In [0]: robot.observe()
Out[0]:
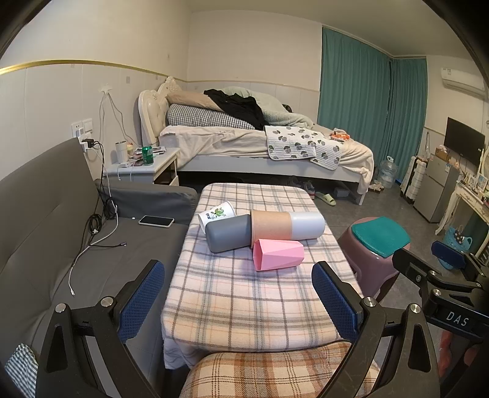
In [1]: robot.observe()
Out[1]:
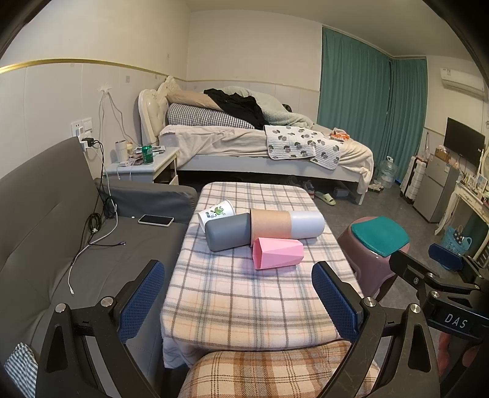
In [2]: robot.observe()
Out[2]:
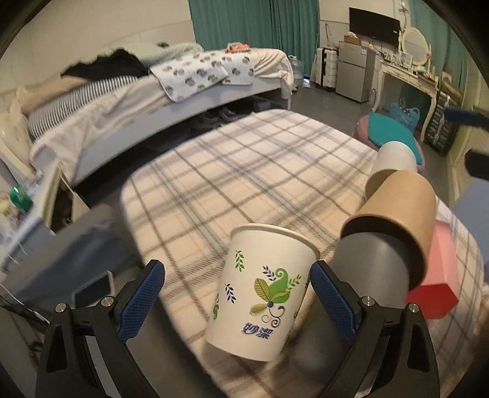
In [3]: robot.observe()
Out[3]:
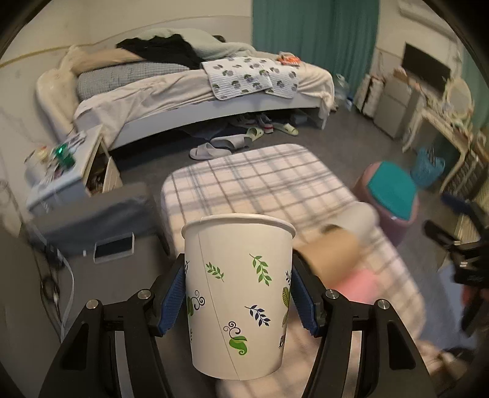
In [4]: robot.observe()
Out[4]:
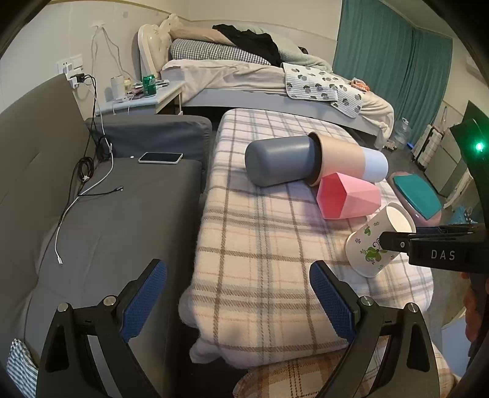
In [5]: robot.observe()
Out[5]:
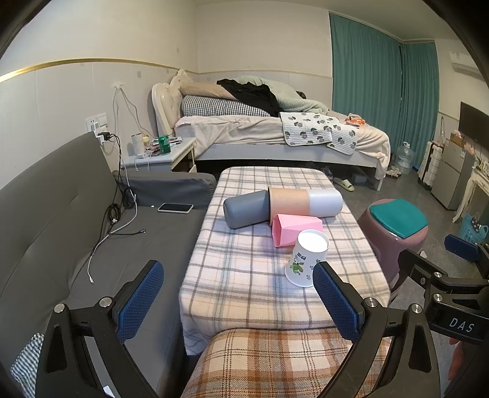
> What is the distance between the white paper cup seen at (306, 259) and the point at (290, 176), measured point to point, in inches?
approximately 17.4 in
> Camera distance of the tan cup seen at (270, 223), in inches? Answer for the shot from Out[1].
approximately 15.5 in
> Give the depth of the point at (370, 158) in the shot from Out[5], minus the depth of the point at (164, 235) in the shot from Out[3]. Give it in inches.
29.8 in
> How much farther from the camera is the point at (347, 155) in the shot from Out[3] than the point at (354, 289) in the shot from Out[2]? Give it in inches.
50.3 in
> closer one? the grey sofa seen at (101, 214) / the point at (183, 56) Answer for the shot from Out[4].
the grey sofa seen at (101, 214)
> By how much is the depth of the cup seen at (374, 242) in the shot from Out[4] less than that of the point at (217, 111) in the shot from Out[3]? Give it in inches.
36.9 in
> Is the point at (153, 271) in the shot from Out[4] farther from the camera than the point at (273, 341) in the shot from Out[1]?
no
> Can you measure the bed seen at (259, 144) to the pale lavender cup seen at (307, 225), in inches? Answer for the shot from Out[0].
approximately 45.4 in
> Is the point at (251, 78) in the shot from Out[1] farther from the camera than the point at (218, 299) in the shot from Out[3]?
yes
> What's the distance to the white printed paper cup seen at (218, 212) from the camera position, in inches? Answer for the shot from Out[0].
approximately 17.7 in
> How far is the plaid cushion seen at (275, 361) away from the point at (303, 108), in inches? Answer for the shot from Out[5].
approximately 75.1 in
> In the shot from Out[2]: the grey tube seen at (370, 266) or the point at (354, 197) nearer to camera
the grey tube seen at (370, 266)
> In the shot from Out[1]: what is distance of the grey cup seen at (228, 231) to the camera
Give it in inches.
approximately 15.6 in
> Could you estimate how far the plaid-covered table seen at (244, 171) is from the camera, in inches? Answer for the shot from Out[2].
approximately 10.2 in
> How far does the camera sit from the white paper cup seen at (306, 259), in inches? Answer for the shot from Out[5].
approximately 10.5 in
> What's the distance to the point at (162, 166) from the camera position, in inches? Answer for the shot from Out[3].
approximately 47.7 in
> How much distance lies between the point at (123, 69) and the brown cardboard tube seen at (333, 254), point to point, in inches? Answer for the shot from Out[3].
approximately 57.0 in
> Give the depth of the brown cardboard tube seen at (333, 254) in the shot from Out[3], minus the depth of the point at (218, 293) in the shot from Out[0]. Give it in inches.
-4.3 in
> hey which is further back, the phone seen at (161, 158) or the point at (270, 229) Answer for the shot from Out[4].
the phone seen at (161, 158)
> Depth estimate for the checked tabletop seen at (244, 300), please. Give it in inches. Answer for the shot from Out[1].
approximately 12.3 in
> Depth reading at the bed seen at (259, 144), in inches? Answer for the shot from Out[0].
approximately 56.5 in
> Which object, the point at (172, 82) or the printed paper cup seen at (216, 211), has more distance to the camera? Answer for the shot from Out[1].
the point at (172, 82)
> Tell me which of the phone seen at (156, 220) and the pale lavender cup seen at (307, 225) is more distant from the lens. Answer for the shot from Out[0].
the phone
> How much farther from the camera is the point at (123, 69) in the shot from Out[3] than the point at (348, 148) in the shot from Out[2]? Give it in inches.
20.8 in
